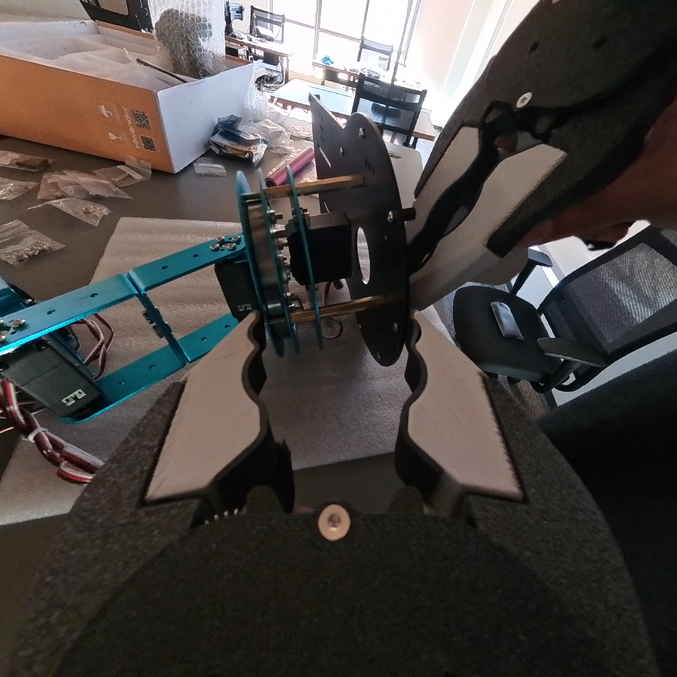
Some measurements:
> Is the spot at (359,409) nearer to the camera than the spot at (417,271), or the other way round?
It's the spot at (417,271).
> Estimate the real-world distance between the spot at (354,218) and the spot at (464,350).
Estimated: 1193 millimeters.
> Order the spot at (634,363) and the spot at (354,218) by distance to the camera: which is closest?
The spot at (354,218) is nearer the lens.
